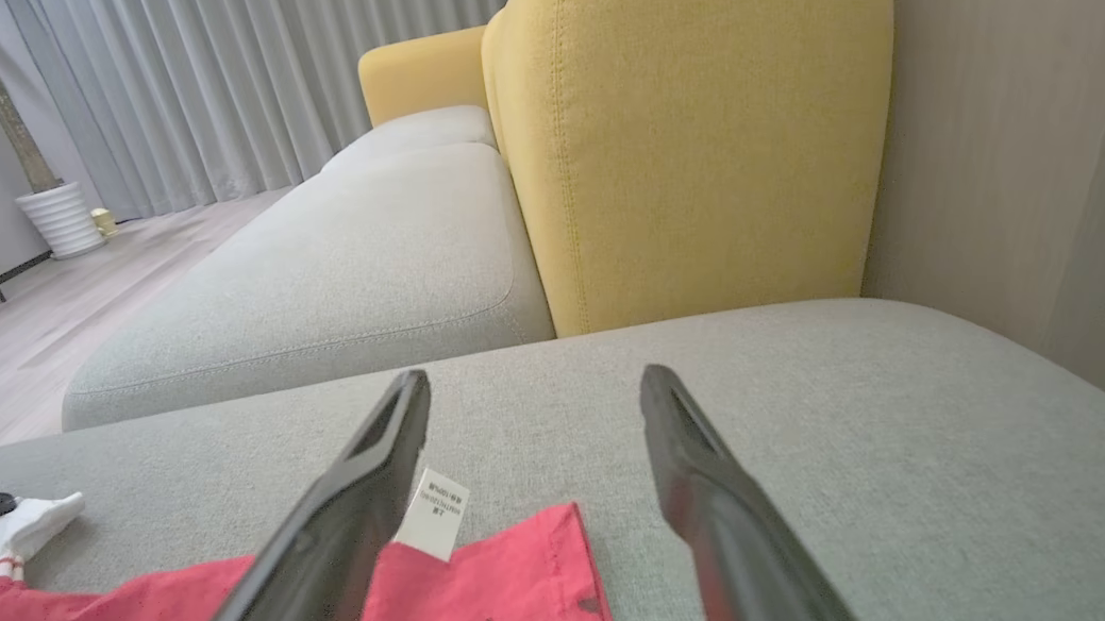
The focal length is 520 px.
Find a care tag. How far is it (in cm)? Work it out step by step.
Location: (435, 514)
Endpoints: (421, 549), (450, 480)
Size in pixels = sqrt((450 - 421)^2 + (549 - 480)^2) = 75 px
Real size ≈ 3.0 cm
Depth = focal length * real size / size in pixels = 520 * 3.0 / 75 = 20.8 cm
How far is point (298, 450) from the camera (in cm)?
31.1
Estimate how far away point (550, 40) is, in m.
0.407
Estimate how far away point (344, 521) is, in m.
0.073
